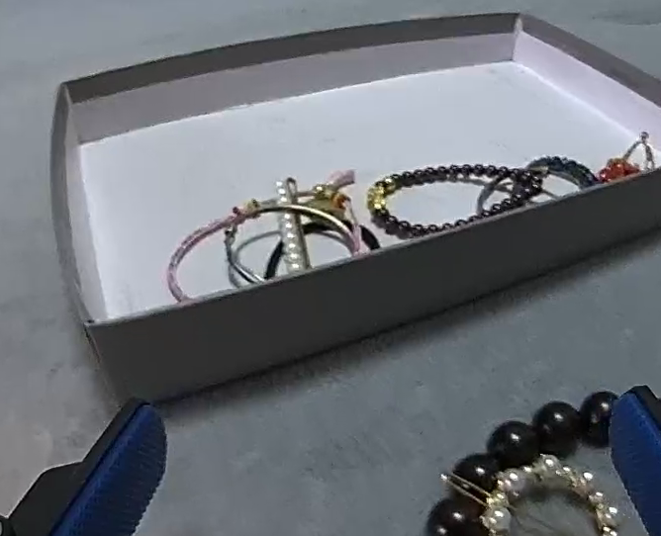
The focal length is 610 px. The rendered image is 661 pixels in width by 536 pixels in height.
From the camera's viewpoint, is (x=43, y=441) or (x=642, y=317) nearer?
(x=43, y=441)

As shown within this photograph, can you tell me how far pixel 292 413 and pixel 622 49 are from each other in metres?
0.434

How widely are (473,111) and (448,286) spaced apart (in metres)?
0.165

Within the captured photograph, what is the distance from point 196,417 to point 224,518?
0.113 feet

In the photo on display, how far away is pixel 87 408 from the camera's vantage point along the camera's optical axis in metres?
0.172

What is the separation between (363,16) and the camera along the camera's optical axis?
485 mm

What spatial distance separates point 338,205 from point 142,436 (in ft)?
0.498

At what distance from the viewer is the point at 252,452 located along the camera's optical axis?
0.162m

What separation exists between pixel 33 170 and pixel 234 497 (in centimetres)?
21.3

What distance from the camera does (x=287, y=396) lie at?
177mm

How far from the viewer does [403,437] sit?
16.5 centimetres

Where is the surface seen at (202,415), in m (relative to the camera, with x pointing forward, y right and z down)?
(0.171, -0.038, 0.043)

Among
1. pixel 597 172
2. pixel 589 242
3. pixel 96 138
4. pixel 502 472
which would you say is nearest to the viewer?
pixel 502 472

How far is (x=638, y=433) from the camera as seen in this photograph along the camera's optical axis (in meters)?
0.096

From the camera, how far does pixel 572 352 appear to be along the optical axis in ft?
0.614

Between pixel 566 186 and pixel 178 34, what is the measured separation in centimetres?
33.3

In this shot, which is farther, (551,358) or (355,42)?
(355,42)

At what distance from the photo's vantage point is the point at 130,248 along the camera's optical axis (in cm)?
23.0

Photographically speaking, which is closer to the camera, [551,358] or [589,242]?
[551,358]

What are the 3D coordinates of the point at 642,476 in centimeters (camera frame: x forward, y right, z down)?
(9.2, 5.3, 3.7)

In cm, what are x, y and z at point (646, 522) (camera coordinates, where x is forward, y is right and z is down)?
(8.7, 5.3, 4.4)

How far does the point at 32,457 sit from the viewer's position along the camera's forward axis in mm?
157

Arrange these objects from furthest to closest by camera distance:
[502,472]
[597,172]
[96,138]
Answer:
[96,138] > [597,172] > [502,472]
